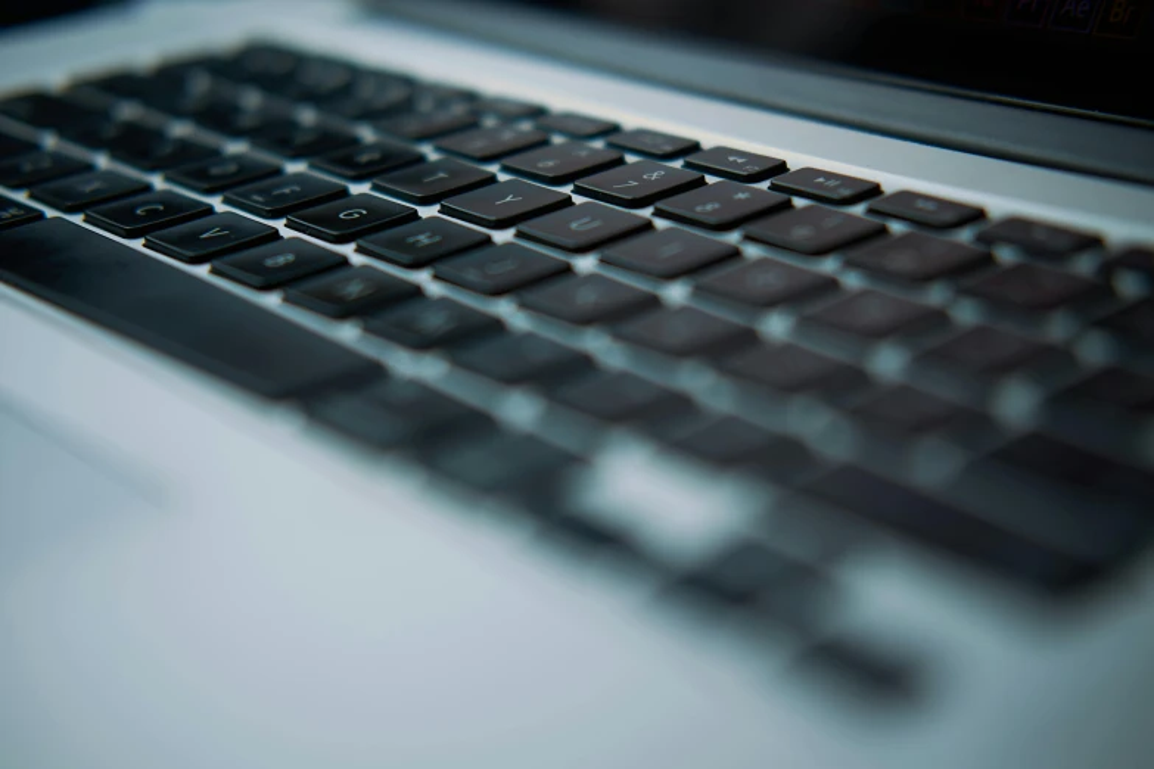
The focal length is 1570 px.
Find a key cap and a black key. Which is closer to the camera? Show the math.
Key cap: at (917, 257), depth: about 22.4 cm
Black key: at (948, 529), depth: about 17.1 cm
Depths: 17.1 < 22.4
Closer: black key
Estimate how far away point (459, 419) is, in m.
0.19
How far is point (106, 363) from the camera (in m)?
0.22
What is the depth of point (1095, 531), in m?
0.17
